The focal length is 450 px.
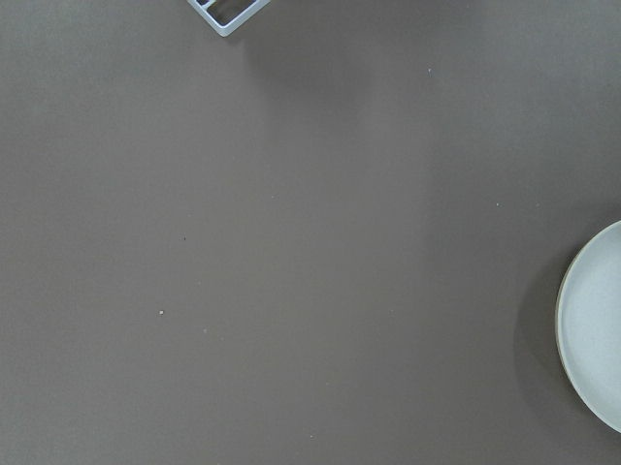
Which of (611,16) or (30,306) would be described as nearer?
(30,306)

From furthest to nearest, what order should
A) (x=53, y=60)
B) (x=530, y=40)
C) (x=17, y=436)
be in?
(x=530, y=40) > (x=53, y=60) > (x=17, y=436)

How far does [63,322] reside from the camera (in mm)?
353

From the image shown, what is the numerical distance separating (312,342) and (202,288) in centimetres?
10.2

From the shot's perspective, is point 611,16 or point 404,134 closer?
point 404,134

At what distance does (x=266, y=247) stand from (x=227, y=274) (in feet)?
0.128

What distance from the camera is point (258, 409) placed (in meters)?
0.365

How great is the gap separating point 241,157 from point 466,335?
249 millimetres

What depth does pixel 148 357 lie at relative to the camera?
1.175 feet

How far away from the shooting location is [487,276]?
402 mm

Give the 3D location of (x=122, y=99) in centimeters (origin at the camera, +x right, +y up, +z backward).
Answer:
(-15.7, 11.4, -37.6)

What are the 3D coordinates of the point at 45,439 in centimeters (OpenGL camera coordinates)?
(-20.3, -15.6, -34.2)

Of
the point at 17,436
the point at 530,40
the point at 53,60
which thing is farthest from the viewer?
the point at 530,40

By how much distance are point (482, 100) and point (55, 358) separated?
426 mm

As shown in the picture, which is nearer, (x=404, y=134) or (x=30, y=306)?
(x=30, y=306)

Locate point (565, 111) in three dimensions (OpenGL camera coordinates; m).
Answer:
(0.242, 0.118, -0.428)

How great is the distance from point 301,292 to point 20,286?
0.723 feet

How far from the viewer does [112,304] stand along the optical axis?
0.359 metres

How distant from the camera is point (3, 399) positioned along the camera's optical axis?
13.43 inches

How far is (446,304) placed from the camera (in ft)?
1.294

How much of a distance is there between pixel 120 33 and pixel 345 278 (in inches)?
11.13

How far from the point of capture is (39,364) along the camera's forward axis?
34.7 cm

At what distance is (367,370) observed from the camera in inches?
14.94
